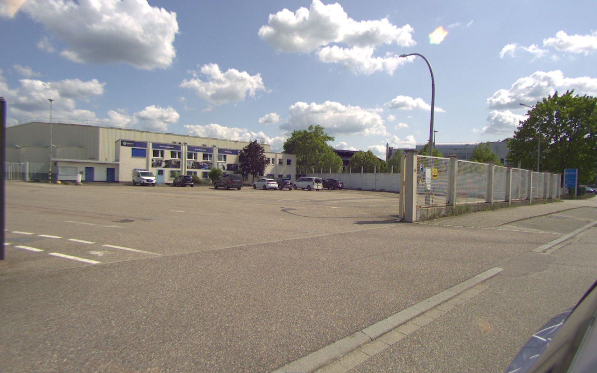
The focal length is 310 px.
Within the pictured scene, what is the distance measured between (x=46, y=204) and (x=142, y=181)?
27.5 m

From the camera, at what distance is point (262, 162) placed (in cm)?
5407

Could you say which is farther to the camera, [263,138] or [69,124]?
[263,138]

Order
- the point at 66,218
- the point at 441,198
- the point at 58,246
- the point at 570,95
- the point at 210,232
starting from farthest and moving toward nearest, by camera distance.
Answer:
1. the point at 570,95
2. the point at 441,198
3. the point at 66,218
4. the point at 210,232
5. the point at 58,246

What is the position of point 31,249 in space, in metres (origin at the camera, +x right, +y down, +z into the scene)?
(-4.79, 1.17, 5.62)

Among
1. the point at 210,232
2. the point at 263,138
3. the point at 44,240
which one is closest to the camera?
the point at 44,240

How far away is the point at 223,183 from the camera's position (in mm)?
36218

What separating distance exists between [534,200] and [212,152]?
44592 millimetres

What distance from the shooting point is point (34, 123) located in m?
61.6

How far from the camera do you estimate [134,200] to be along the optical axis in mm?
17246

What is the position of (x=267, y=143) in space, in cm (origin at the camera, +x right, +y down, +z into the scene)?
(-671, -946, 7625)

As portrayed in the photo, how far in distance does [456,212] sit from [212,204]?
1165 cm

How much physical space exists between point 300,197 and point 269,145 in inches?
1981

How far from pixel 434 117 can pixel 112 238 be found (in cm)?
1256

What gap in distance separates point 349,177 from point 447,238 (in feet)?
142

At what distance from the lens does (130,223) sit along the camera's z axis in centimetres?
972

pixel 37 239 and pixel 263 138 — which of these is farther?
pixel 263 138

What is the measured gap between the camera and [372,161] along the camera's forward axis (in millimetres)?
65579

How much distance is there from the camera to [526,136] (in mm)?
40323

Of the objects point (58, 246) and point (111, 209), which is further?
point (111, 209)

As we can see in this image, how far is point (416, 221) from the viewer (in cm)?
1099

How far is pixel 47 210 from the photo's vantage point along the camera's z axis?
12.7 meters

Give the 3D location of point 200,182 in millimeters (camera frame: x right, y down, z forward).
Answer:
(-14980, -50, 49100)
